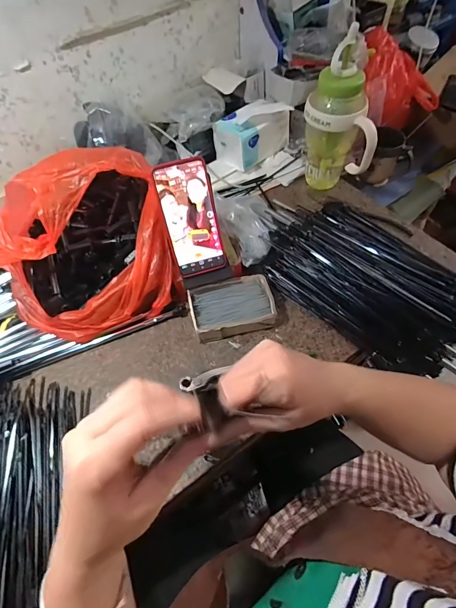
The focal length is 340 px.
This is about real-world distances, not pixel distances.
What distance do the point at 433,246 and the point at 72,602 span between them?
712mm

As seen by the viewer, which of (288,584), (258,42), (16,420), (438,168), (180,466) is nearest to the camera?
(180,466)

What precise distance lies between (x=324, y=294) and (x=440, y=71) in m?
1.013

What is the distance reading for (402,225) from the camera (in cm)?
67.1

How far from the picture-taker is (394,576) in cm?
21.1

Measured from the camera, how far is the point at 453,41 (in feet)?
3.744

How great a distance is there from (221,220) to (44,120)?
0.409 meters

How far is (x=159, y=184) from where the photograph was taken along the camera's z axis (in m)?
0.473

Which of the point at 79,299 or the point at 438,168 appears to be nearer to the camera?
the point at 79,299

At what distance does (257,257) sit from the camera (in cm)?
58.9

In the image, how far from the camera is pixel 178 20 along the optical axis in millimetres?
692

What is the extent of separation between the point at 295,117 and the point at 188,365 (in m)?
0.658

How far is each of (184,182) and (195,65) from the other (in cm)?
47.3

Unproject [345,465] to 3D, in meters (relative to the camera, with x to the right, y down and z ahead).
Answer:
(0.193, 0.265, 0.551)

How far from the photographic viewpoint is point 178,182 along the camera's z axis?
47.9 centimetres

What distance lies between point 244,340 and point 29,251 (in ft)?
1.082

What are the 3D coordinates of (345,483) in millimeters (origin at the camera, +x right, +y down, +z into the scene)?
(188, 287, 536)

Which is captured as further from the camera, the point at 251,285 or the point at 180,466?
the point at 251,285

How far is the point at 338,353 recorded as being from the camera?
0.522 metres

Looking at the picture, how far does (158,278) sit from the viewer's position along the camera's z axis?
0.534m

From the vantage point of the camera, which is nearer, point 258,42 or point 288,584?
point 288,584

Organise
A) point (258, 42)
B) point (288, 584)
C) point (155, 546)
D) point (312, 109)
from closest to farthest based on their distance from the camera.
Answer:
point (288, 584), point (155, 546), point (312, 109), point (258, 42)

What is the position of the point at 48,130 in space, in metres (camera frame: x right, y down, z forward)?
(-0.357, -0.346, 0.682)
